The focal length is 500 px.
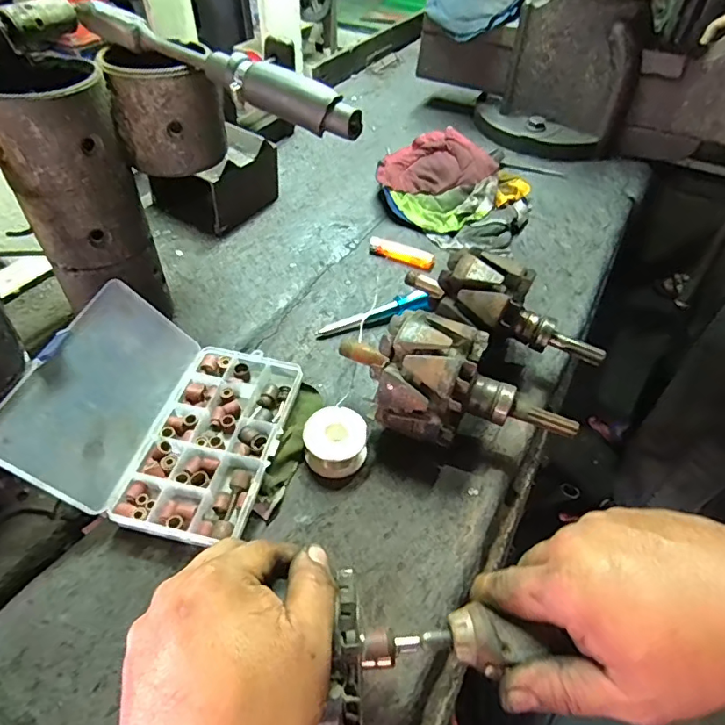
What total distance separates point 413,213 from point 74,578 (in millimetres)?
543

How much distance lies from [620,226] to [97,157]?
630 mm

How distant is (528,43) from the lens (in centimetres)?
76.3

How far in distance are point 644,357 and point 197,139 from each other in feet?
5.72

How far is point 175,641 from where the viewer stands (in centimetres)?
23.4

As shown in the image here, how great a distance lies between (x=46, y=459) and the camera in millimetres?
354

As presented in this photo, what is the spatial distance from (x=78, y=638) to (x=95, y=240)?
0.30 metres

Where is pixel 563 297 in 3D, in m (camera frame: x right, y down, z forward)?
(0.236, -0.077, 0.592)

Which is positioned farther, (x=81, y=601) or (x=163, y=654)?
(x=81, y=601)

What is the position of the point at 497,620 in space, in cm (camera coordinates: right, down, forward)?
(7.6, 14.6, 28.4)

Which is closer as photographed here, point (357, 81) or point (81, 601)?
point (81, 601)

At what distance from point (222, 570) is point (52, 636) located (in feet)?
0.57

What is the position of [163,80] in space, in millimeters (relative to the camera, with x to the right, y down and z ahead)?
(-148, -210, 373)

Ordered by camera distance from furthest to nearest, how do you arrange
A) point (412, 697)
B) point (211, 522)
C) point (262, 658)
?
point (211, 522)
point (412, 697)
point (262, 658)

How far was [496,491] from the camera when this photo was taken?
1.375 ft

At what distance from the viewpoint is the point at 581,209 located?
72.3cm

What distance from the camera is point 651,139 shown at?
79.9 cm

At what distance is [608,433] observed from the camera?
149.1 cm

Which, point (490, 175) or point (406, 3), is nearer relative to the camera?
point (490, 175)

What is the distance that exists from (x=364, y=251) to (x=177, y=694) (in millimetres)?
500

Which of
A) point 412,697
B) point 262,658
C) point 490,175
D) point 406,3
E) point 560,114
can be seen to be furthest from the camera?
point 406,3

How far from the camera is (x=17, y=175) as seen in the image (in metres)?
0.37

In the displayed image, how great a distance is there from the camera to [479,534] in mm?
395
